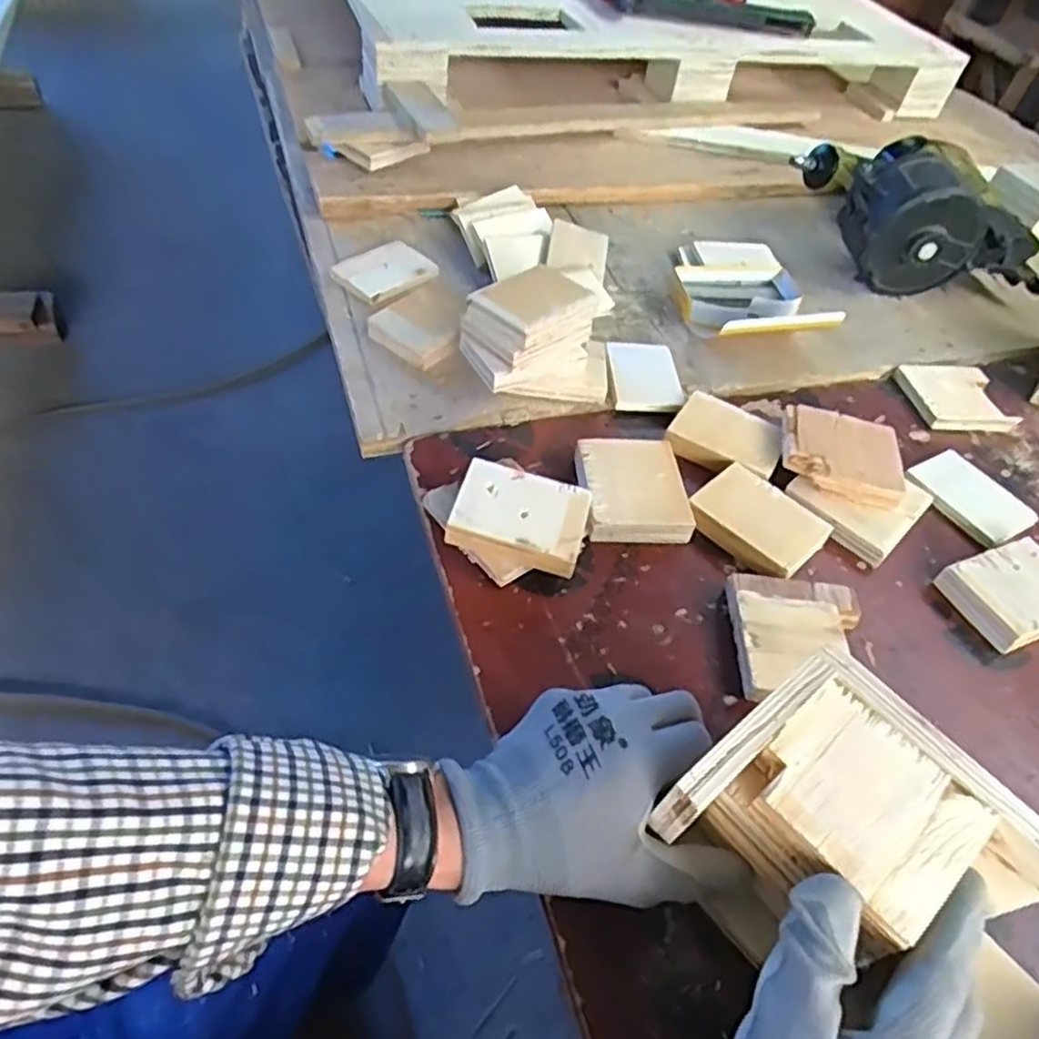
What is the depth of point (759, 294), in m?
0.730
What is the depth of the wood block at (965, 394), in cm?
68.5
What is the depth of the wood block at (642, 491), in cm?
55.9
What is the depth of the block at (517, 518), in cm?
50.1
